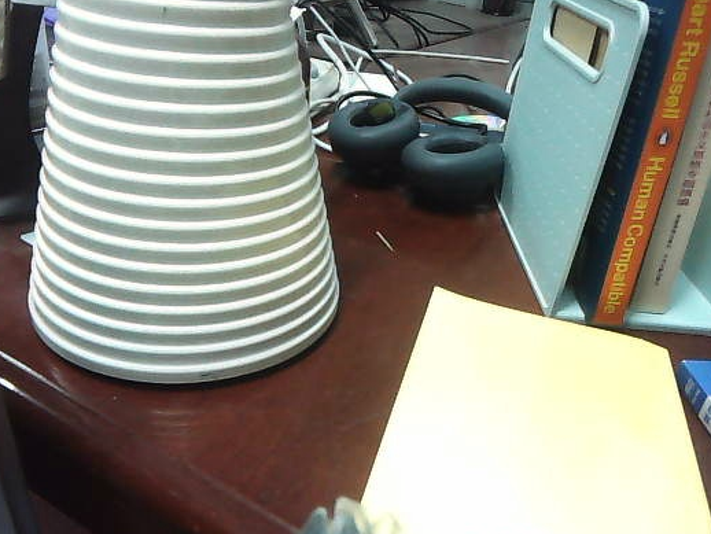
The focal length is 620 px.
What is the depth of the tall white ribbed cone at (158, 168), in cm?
28.3
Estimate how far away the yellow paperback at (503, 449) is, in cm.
28.6
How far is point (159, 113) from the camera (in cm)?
26.1
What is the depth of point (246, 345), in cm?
30.3
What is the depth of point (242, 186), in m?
0.283
